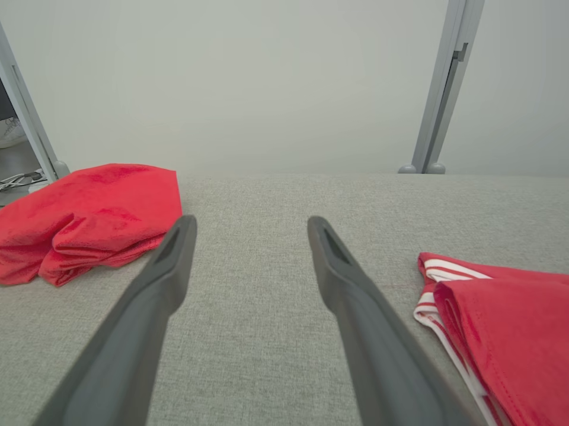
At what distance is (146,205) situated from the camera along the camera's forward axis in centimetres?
29.5

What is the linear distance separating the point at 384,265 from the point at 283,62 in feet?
1.67

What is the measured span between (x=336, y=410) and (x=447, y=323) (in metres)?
0.10

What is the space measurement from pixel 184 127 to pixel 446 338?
2.263ft

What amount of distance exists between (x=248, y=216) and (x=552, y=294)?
0.27m

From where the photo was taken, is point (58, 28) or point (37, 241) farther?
point (58, 28)

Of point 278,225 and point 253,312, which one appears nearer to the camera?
point 253,312

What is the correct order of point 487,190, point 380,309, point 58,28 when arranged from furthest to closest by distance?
point 58,28 → point 487,190 → point 380,309

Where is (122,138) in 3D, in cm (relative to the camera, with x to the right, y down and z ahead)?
(-43.6, -20.3, 74.0)

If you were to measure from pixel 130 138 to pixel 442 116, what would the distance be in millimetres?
768

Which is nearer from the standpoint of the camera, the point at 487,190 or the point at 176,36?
the point at 487,190

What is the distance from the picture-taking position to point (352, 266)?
0.08 metres

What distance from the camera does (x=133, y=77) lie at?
0.65 metres

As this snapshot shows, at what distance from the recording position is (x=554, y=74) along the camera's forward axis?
594mm

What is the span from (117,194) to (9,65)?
714 mm

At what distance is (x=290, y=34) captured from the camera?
57.7 centimetres

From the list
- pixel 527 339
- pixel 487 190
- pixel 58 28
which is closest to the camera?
pixel 527 339

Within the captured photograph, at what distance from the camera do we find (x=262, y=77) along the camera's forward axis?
0.63 meters

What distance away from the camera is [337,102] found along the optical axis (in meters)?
0.65

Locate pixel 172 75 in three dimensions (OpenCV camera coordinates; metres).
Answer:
(-0.257, -0.318, 0.637)

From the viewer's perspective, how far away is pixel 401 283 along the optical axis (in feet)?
0.82

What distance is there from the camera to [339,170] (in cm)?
74.2

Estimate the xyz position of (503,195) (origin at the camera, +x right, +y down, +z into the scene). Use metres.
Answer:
(0.267, -0.022, 0.369)
